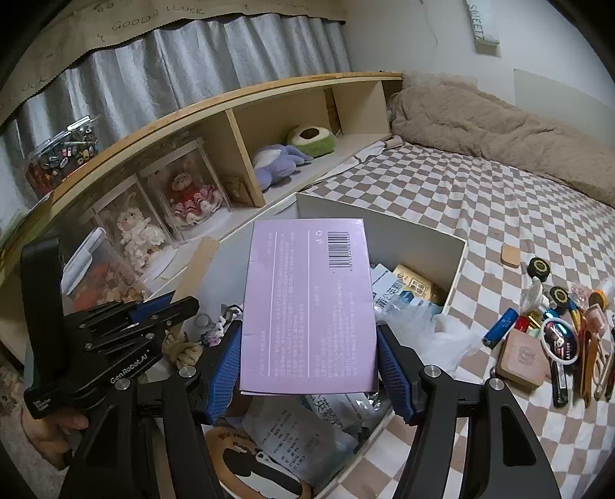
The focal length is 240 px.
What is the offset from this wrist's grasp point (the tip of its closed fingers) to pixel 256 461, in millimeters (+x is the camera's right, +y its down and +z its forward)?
(-43, 118, 5)

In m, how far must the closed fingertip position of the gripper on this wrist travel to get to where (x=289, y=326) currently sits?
0.026

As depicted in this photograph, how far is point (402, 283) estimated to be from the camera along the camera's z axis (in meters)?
0.262

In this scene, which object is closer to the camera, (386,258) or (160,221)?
(386,258)

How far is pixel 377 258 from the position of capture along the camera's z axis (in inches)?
12.90

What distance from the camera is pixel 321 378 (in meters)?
0.095

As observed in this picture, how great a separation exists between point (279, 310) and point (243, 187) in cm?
48.3

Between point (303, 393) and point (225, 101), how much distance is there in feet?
1.674

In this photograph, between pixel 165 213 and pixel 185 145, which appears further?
pixel 165 213

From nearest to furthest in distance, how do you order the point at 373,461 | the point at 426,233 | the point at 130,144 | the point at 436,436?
the point at 436,436 → the point at 373,461 → the point at 426,233 → the point at 130,144

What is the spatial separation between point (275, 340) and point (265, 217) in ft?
0.833

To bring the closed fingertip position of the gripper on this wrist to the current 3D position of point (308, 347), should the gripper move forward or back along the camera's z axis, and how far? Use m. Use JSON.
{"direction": "back", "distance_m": 0.028}

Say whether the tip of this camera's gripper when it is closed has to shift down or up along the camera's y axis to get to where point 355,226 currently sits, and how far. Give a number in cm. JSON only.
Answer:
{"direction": "up", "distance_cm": 5.8}

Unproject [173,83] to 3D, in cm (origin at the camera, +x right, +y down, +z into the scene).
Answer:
(-41.8, -55.7, 47.9)

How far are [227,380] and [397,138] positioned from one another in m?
0.955

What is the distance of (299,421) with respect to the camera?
160mm

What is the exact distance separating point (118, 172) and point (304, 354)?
55.4 cm

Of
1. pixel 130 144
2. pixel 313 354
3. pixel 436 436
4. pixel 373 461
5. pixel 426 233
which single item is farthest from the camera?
pixel 130 144

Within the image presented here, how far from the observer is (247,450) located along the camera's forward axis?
14.6 cm

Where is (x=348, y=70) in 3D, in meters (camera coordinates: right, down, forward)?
(0.209, -1.064, 0.962)

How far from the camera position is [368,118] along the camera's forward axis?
864 millimetres

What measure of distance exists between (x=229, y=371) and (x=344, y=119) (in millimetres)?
1134

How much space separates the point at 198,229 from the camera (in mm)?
521

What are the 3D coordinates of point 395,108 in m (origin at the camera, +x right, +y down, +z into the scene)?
(0.364, -0.665, 0.803)

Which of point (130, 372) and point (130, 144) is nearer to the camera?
point (130, 372)

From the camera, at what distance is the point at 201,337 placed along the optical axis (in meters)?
0.268

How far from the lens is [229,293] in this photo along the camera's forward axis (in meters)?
0.327
